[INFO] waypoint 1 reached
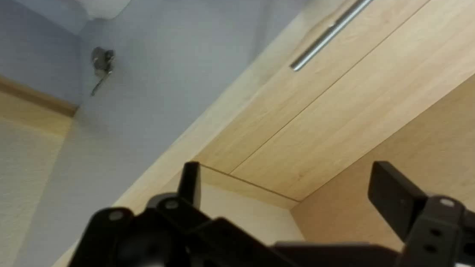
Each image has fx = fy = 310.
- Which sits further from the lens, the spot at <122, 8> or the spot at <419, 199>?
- the spot at <122, 8>
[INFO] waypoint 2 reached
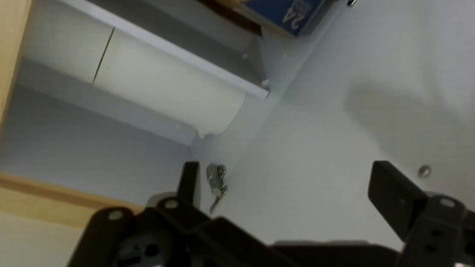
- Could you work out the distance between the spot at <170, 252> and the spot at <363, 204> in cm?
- 25.0 cm
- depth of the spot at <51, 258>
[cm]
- 50.7 cm
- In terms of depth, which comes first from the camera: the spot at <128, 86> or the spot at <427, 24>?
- the spot at <427, 24>
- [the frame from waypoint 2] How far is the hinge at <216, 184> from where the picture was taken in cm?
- 58.8 cm
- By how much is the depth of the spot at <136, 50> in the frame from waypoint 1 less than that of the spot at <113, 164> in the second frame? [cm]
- 17.7 cm
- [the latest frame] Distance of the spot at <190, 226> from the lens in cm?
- 9.7 cm
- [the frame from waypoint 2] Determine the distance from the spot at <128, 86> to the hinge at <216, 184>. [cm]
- 25.7 cm
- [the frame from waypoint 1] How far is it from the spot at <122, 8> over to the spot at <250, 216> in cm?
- 62.3 cm
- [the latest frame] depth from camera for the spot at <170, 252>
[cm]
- 11.6 cm
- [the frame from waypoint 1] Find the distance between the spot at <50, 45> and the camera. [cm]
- 62.5 cm
